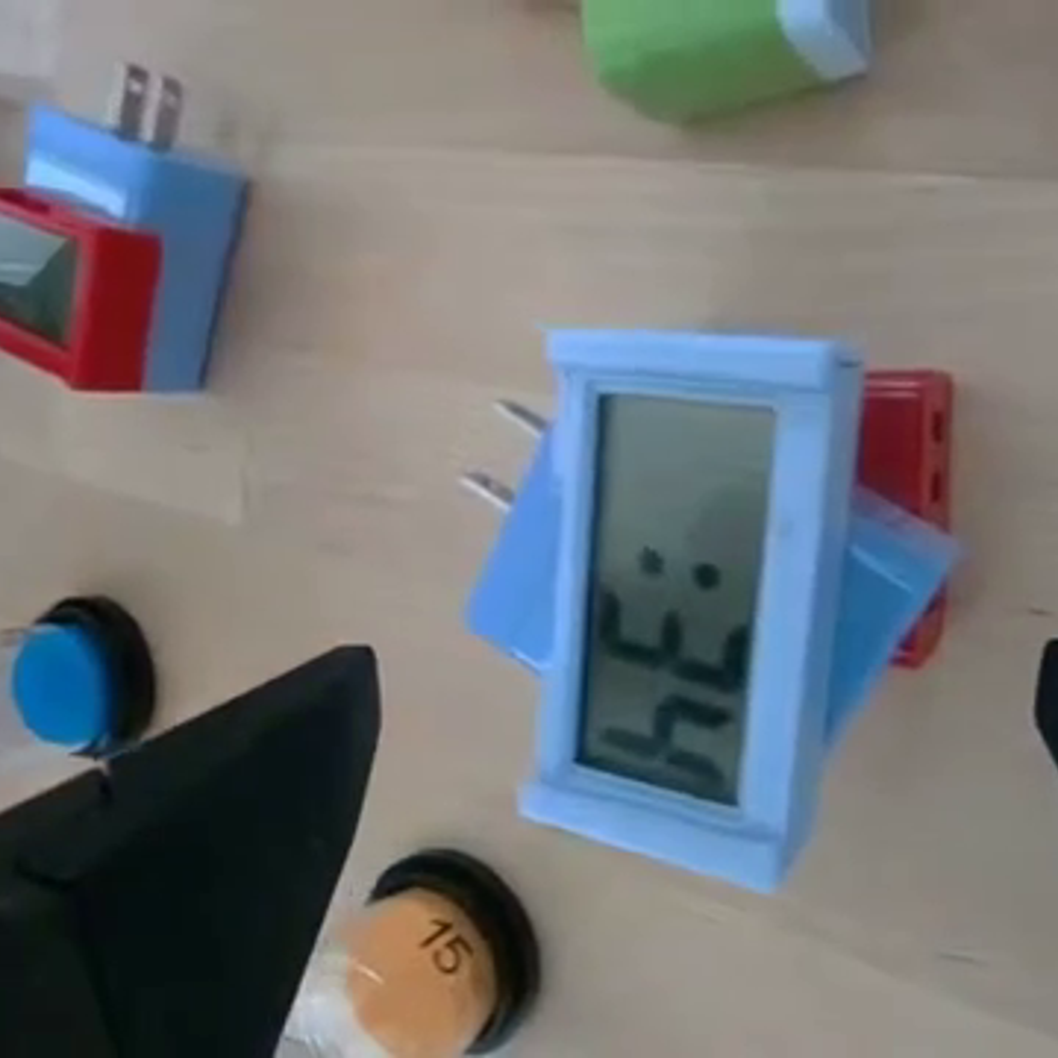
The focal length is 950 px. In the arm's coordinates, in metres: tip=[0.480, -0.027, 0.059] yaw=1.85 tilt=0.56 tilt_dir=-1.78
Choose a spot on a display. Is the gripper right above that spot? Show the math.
Display: pixel (680, 601)
Going straight down, the gripper lands at: (730, 685)
Error right in the image ≈ -0.006 m
Error up in the image ≈ 0.010 m
Image right, in the arm's axes = (cos(yaw), sin(yaw)) = (cos(1.85), sin(1.85)) = (-0.276, 0.961)
Image up, in the arm's axes = (-sin(yaw), cos(yaw)) = (-0.961, -0.276)
Move = error right × image right + error up × image up = -0.006 × (-0.276, 0.961) + 0.010 × (-0.961, -0.276) = (-0.008, -0.009) m
New position = tip + move = (0.480, -0.027) + (-0.008, -0.009) = (0.472, -0.036) m
Distance to move = √((-0.008)² + (-0.009)²) = 0.012 m
Lined up (within 0.02 m)? 0.012 < 0.02, so yes
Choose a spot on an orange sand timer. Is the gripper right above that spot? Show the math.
Orange sand timer: pixel (430, 941)
Going straight down, the gripper lands at: (730, 685)
Error right in the image ≈ -0.085 m
Error up in the image ≈ -0.078 m
Image right, in the arm's axes = (cos(yaw), sin(yaw)) = (cos(1.85), sin(1.85)) = (-0.276, 0.961)
Image up, in the arm's axes = (-sin(yaw), cos(yaw)) = (-0.961, -0.276)
Move = error right × image right + error up × image up = -0.085 × (-0.276, 0.961) + (-0.078) × (-0.961, -0.276) = (0.098, -0.060) m
New position = tip + move = (0.480, -0.027) + (0.098, -0.060) = (0.578, -0.087) m
Distance to move = √(0.098² + (-0.060)²) = 0.115 m
Lined up (within 0.02 m)? 0.115 ≥ 0.02, so no
